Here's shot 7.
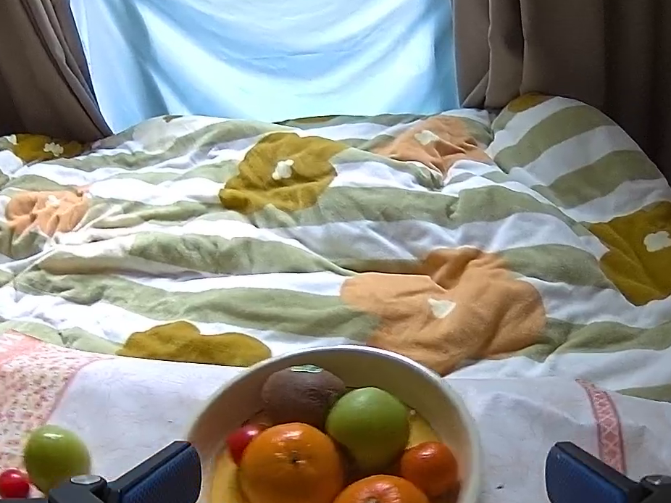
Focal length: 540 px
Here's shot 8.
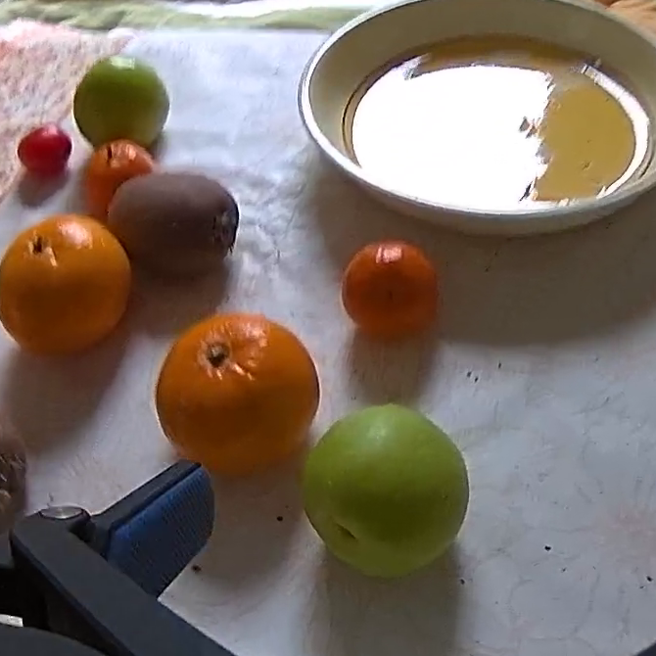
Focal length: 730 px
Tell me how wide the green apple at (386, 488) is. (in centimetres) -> 5.2 centimeters
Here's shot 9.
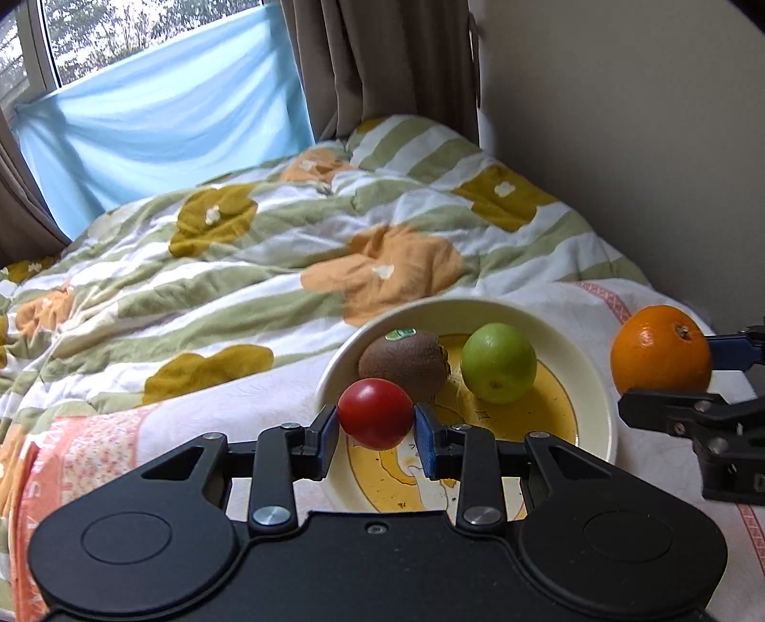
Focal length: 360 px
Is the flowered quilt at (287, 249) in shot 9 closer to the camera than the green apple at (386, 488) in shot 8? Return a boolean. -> False
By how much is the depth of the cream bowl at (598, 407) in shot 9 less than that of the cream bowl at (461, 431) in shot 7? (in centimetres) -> 13.2 centimeters
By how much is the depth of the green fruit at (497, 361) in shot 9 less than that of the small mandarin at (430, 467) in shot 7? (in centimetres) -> 9.7 centimeters
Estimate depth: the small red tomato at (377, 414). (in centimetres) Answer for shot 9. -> 13.7 centimeters
